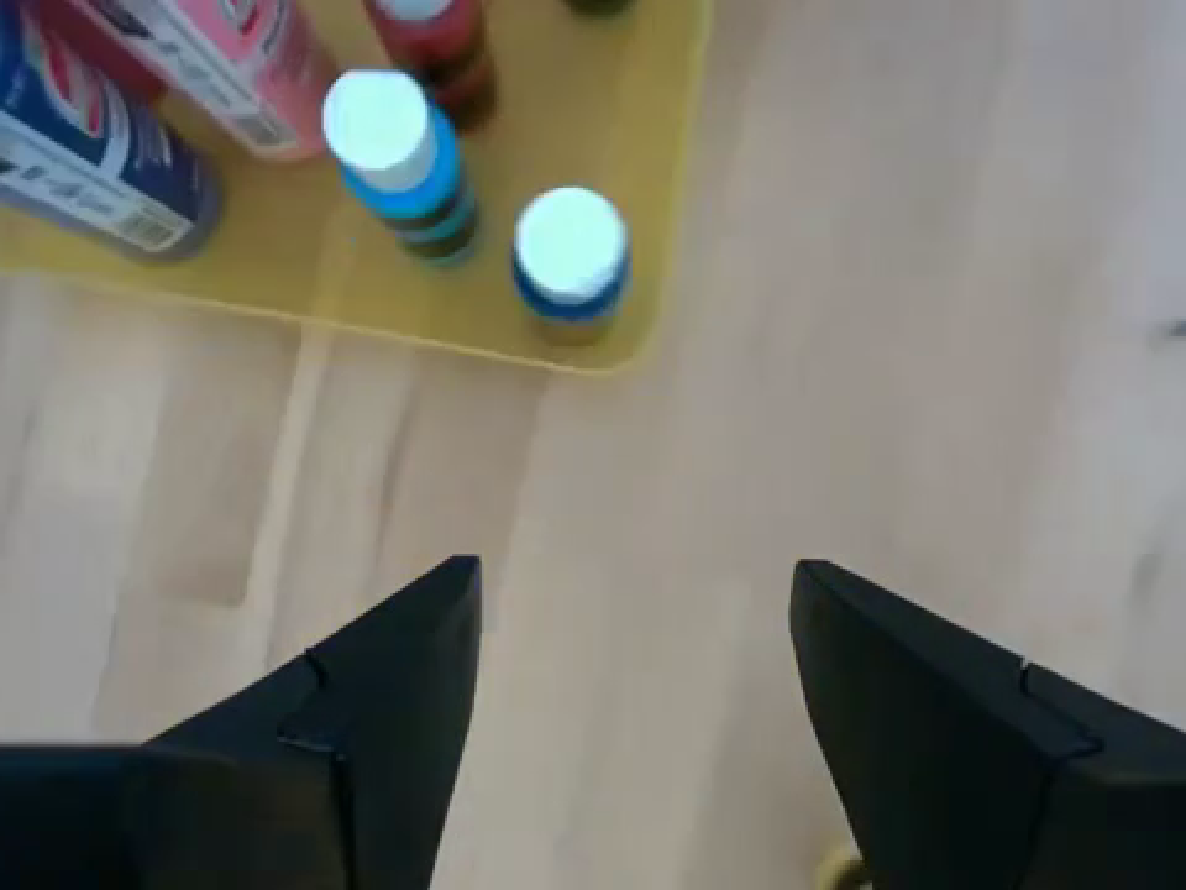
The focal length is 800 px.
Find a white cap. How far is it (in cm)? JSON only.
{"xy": [571, 243], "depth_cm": 20.1}
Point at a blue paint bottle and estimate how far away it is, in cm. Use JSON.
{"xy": [386, 127], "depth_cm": 20.2}
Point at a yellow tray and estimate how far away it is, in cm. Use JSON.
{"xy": [302, 260], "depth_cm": 30.2}
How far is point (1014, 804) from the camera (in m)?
0.062
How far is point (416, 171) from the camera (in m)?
0.213
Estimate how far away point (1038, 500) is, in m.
0.302
